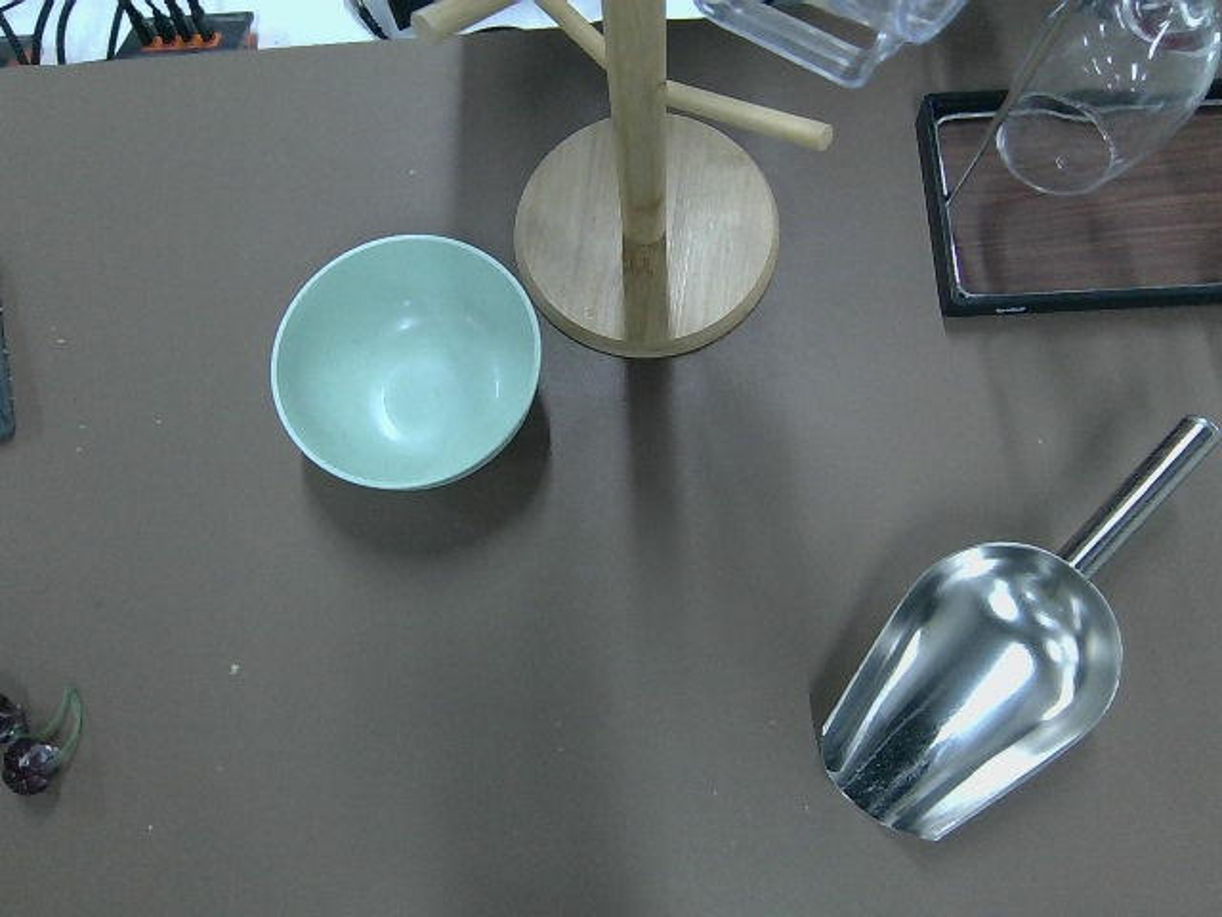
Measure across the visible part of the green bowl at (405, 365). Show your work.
True size ~ 13.5 cm
Edge pixels: (270, 362), (541, 362)
Size in the image = 541 - 270 = 271 px
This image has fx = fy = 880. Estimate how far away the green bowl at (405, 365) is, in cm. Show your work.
Distance = focal length * true size / size in the image = 880 * 13.5 / 271 = 43.8 cm
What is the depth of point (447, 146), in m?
0.531
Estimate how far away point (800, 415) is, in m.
0.477
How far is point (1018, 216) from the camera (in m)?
0.496
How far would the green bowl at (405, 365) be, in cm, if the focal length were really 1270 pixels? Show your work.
Distance = focal length * true size / size in the image = 1270 * 13.5 / 271 = 63.3 cm
